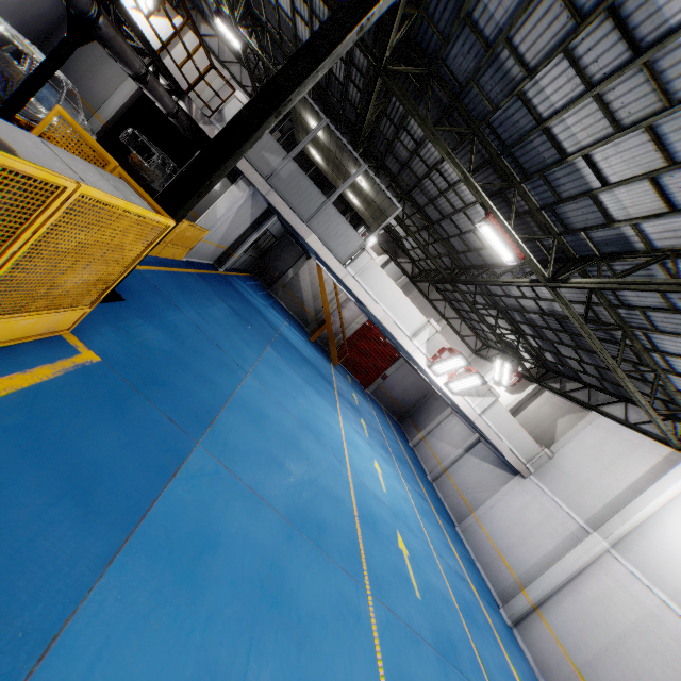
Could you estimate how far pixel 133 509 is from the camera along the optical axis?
3703 mm

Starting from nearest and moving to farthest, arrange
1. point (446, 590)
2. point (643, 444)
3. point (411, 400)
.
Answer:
1. point (446, 590)
2. point (643, 444)
3. point (411, 400)

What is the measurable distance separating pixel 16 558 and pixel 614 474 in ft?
52.8

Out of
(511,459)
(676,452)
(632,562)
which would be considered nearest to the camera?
(632,562)

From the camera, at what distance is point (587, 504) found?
12.2 meters

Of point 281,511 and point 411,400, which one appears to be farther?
point 411,400

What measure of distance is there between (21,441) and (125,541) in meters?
1.40

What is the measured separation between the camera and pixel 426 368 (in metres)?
13.6

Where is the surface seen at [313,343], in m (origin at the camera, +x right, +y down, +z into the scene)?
(-1.84, 0.18, 23.03)

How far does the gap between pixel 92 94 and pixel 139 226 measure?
1620 centimetres

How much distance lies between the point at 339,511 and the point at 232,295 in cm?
1033

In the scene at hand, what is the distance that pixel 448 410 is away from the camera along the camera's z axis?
23.0 meters

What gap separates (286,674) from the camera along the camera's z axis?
3.69 m

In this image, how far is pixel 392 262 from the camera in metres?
24.8

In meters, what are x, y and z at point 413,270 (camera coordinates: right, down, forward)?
(5.35, -5.12, 25.02)

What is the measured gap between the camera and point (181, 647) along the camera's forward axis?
121 inches

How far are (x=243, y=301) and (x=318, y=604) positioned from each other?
1267cm

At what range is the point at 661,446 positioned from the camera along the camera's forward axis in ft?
39.1

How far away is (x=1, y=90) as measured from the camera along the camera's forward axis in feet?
28.4

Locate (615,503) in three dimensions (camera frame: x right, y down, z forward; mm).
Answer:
(9378, 5569, 11609)

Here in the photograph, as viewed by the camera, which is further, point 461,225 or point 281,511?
point 461,225

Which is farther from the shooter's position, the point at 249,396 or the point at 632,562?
the point at 632,562

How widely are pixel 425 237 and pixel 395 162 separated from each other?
5.27 metres
